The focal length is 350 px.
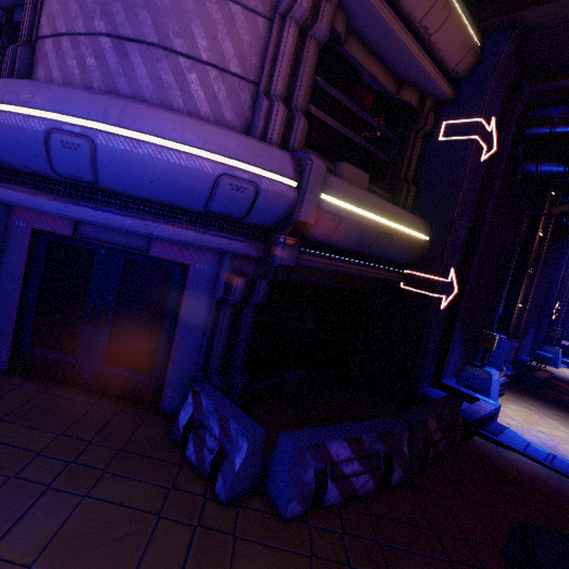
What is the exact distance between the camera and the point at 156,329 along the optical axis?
5951 millimetres

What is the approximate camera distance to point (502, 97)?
31.0 feet

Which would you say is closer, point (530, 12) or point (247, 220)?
point (247, 220)

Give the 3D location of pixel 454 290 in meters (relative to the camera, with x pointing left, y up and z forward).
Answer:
(-4.78, -0.12, 10.31)

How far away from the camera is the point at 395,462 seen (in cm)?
577

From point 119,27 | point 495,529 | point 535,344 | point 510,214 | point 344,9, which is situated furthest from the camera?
point 535,344

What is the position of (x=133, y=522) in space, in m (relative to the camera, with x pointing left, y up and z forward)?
(1.67, -2.59, 3.85)

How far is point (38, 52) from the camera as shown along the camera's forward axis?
516cm

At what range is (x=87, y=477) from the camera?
4254 mm

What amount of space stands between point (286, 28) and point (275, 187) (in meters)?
2.68

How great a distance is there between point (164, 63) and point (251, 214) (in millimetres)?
2556

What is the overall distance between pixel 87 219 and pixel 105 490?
3356 millimetres

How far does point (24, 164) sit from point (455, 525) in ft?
25.3

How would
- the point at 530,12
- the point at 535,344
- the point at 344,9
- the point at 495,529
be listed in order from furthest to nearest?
1. the point at 535,344
2. the point at 530,12
3. the point at 344,9
4. the point at 495,529

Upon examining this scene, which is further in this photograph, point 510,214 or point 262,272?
point 510,214

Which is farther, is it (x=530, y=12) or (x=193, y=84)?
(x=530, y=12)

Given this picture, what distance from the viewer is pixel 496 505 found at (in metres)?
6.08

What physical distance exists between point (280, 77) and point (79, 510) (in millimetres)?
6383

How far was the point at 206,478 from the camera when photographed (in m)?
4.75

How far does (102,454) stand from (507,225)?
46.6 ft

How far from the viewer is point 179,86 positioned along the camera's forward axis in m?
4.90

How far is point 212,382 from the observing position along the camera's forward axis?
5.88m

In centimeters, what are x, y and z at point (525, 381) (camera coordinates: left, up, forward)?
(-950, -379, 1488)
